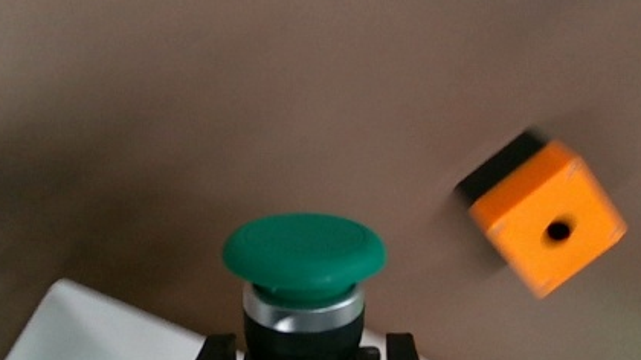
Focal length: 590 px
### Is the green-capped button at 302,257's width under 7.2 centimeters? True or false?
True.

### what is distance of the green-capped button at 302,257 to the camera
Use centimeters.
13.2 centimeters.

